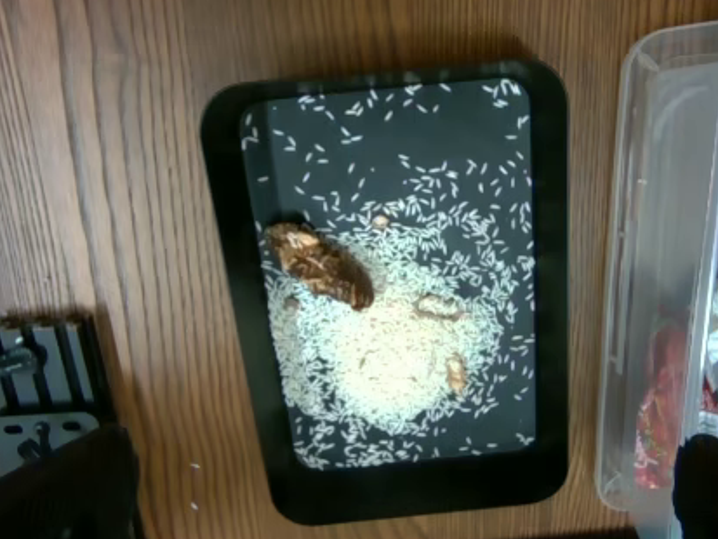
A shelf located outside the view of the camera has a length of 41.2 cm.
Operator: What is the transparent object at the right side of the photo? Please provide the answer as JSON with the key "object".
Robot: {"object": "clear plastic container"}
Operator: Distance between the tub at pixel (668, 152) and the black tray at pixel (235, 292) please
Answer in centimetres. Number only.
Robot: 26.7
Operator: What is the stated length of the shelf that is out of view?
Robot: The stated length of the shelf is 41.2 cm.
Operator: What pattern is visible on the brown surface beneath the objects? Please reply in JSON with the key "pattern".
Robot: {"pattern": "wood grain"}
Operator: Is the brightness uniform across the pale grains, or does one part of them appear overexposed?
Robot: The lower central part of the pile of grains appears overexposed.
